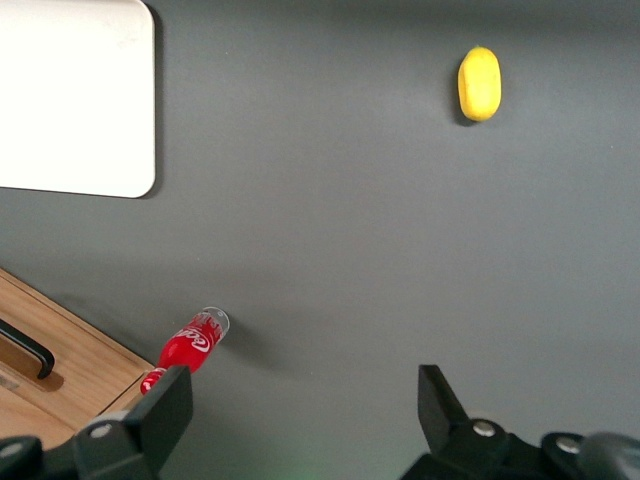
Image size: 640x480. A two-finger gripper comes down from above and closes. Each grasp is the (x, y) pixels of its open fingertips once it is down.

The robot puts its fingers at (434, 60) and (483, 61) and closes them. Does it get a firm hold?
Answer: No

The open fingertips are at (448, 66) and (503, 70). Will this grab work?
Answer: Yes

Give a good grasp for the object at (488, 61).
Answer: [[448, 89], [502, 84]]

